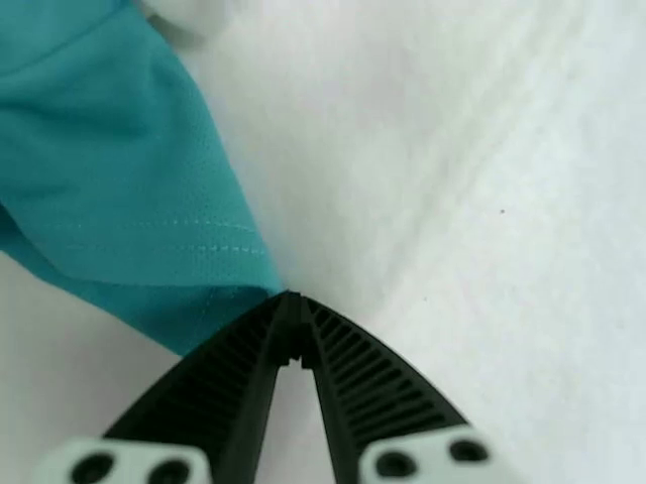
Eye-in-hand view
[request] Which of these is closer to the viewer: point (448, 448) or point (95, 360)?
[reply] point (448, 448)
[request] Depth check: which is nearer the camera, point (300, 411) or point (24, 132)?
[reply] point (24, 132)
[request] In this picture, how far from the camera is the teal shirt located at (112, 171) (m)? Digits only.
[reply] 0.114
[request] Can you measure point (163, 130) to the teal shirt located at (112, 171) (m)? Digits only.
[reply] 0.016
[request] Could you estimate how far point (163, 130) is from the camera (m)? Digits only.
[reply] 0.115
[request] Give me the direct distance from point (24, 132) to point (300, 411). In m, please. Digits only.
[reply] 0.100
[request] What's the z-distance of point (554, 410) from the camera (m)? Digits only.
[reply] 0.122
